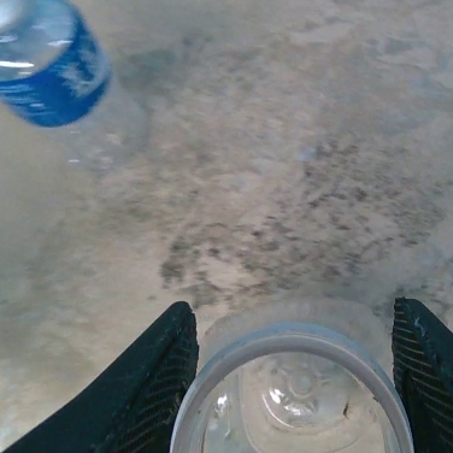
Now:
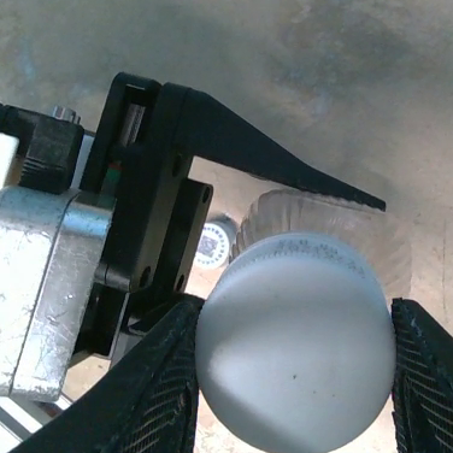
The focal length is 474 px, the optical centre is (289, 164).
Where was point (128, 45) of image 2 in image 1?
out of view
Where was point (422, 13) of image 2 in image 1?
[106, 328]
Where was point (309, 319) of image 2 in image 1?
out of view
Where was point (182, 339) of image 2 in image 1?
on the gripper
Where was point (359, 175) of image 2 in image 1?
out of view
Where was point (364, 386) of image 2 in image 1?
moved
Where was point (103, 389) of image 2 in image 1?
on the gripper
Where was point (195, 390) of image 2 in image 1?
on the gripper
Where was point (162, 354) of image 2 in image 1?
on the gripper
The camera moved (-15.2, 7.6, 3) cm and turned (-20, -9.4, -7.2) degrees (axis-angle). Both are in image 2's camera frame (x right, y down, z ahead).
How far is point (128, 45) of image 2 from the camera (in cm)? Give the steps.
Match in image 1: out of view, so can't triangulate
Depth by eye ≈ 33.5 cm
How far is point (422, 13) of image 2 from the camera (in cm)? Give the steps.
Match in image 1: (106, 328)
Lens distortion: small
Corrected for the turn = (106, 328) rotated by (20, 9.4, 7.2) degrees = (190, 136)
Disparity in x = 190 − 422 = -232 px
Pixels from centre = 190 − 289 = -99 px
Depth = (focal length × move right − pixels from centre × move ahead) / disparity = (474 × (-15.2) − (-99) × 3) / (-232) = (-7204.8 − (-297)) / (-232) = -6907.8 / (-232) = 29.8 cm
